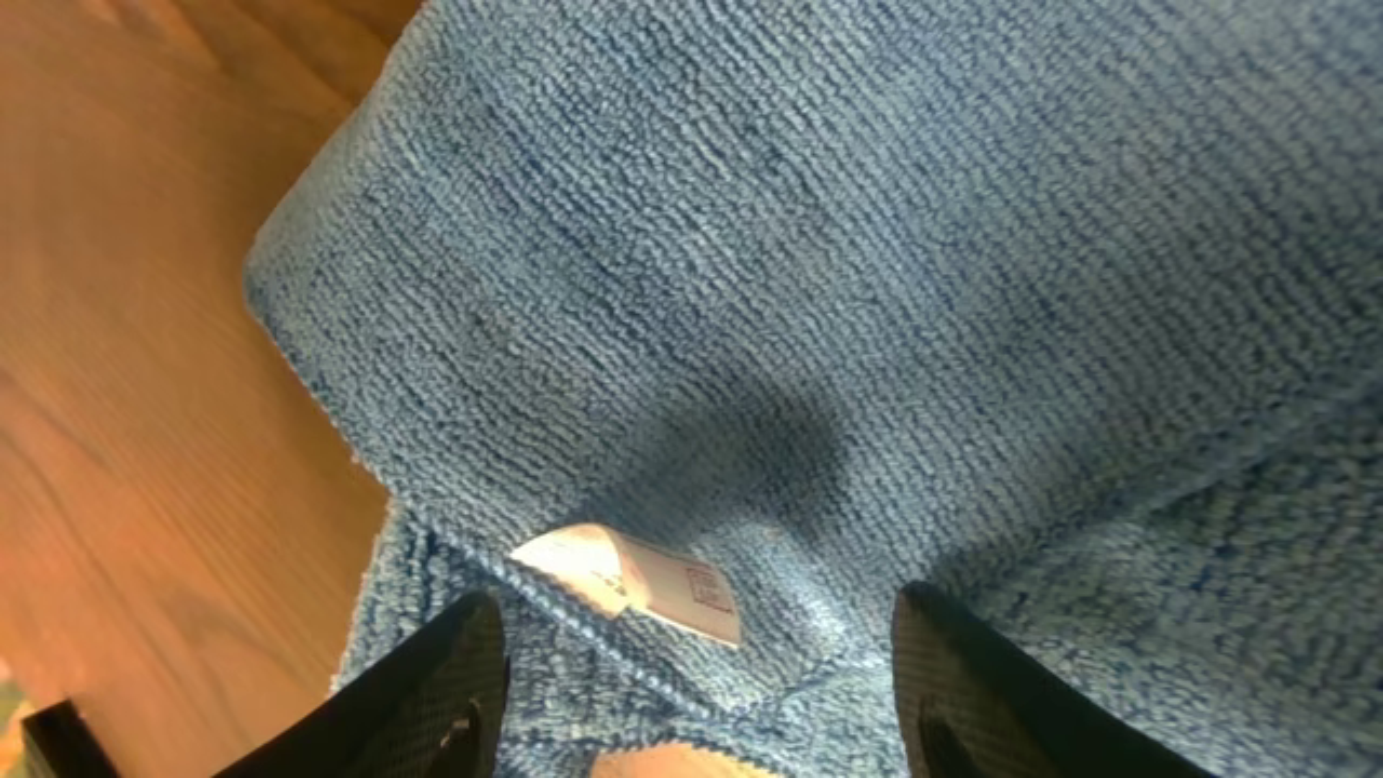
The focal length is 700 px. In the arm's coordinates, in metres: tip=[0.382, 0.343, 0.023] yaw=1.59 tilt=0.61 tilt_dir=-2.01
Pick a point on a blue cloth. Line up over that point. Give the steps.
Blue cloth: at (861, 292)
Going straight down, the gripper lands at: (725, 608)
Gap right in the picture ~ 0.014 m
Gap up in the picture ~ 0.047 m
Picture right, in the arm's axes = (cos(yaw), sin(yaw)) = (cos(1.59), sin(1.59)) = (-0.019, 1.000)
Picture up, in the arm's axes = (-sin(yaw), cos(yaw)) = (-1.000, -0.019)
Move = gap right * picture right + gap up * picture up = 0.014 * (-0.019, 1.000) + 0.047 * (-1.000, -0.019) = (-0.047, 0.013) m
Goal = tip + move = (0.382, 0.343) + (-0.047, 0.013) = (0.335, 0.356) m
Length of the move = sqrt((-0.047)**2 + 0.013**2) = 0.049 m
Lined up already (within 0.02 m)? 0.049 >= 0.02, so no
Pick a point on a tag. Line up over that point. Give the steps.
Tag: at (616, 571)
Going straight down, the gripper lands at: (725, 608)
Gap right in the picture ~ -0.014 m
Gap up in the picture ~ 0.005 m
Picture right, in the arm's axes = (cos(yaw), sin(yaw)) = (cos(1.59), sin(1.59)) = (-0.019, 1.000)
Picture up, in the arm's axes = (-sin(yaw), cos(yaw)) = (-1.000, -0.019)
Move = gap right * picture right + gap up * picture up = -0.014 * (-0.019, 1.000) + 0.005 * (-1.000, -0.019) = (-0.005, -0.014) m
Goal = tip + move = (0.382, 0.343) + (-0.005, -0.014) = (0.377, 0.329) m
Length of the move = sqrt((-0.005)**2 + (-0.014)**2) = 0.015 m
Lined up already (within 0.02 m)? 0.015 < 0.02, so yes
